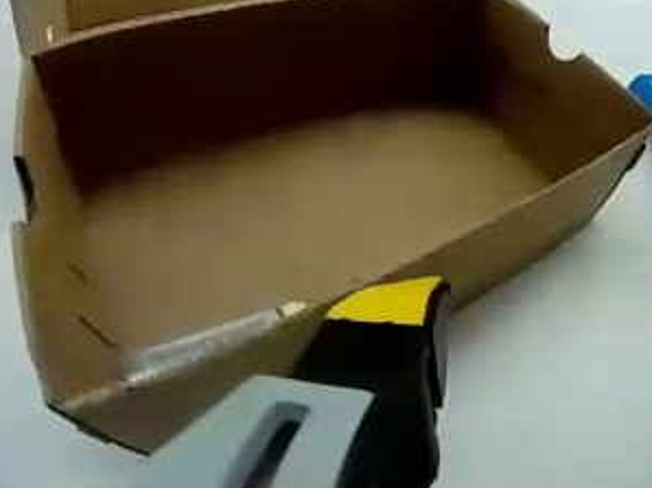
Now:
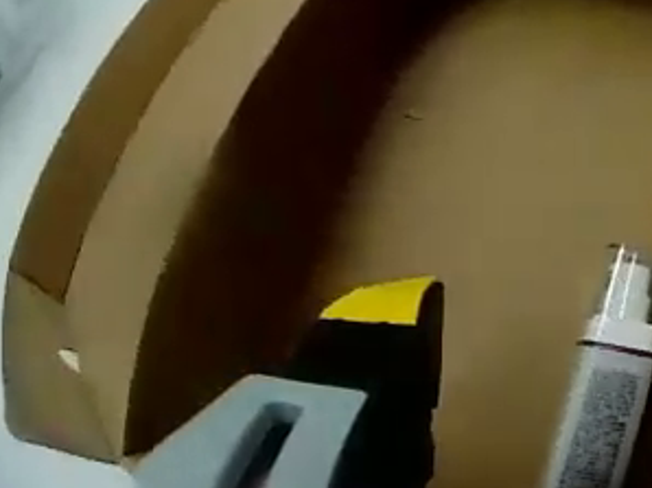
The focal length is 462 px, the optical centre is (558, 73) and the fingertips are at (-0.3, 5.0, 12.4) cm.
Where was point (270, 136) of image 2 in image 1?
[221, 59]
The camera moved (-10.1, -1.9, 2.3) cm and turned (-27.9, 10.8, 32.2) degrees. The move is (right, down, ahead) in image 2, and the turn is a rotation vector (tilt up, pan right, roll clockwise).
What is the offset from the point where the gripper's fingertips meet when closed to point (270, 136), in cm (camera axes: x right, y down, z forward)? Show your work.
In image 1: (221, 59)
Lens distortion: too large to triangulate
Estimated depth ≈ 13.2 cm
Right of the camera ≈ -9.7 cm
Down from the camera ≈ 2.1 cm
From the fingertips = (right, down, depth) − fingertips = (-9.7, 2.1, 13.2) − (-0.3, 5.0, 12.4) = (-9.4, -2.9, 0.8) cm
Is that point where the fingertips would close? no
